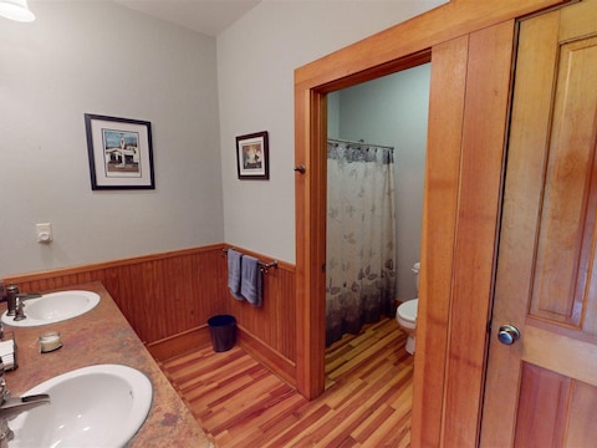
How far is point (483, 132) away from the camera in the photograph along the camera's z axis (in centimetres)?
102

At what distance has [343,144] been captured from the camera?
259 cm

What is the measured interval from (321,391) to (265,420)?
1.38ft

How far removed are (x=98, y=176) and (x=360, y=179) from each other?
205 centimetres

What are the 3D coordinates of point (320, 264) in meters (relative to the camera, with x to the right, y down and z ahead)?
(0.14, 0.25, 1.87)

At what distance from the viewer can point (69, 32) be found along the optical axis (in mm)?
1840

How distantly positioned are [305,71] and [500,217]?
1249 mm

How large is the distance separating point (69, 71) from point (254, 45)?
46.0 inches

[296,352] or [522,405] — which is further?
[296,352]

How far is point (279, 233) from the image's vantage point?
2068 mm

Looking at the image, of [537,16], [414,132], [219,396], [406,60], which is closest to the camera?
[537,16]

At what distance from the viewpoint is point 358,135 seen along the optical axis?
326cm

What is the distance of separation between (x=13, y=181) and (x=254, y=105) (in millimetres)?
1514

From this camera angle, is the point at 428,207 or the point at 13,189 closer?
the point at 428,207

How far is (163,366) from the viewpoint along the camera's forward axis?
2.35 meters

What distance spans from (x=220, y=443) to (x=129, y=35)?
2649 millimetres

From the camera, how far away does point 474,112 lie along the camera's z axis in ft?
3.40

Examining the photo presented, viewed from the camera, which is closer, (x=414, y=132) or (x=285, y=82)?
(x=285, y=82)

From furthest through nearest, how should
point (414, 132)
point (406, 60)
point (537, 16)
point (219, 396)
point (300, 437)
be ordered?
point (414, 132) > point (219, 396) > point (300, 437) > point (406, 60) > point (537, 16)

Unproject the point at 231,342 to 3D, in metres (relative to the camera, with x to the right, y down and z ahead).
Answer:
(-0.57, 1.03, 2.58)

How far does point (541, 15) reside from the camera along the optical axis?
0.89 meters

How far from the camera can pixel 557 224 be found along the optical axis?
3.00ft

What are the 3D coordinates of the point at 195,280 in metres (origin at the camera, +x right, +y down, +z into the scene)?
(-0.87, 0.48, 2.54)
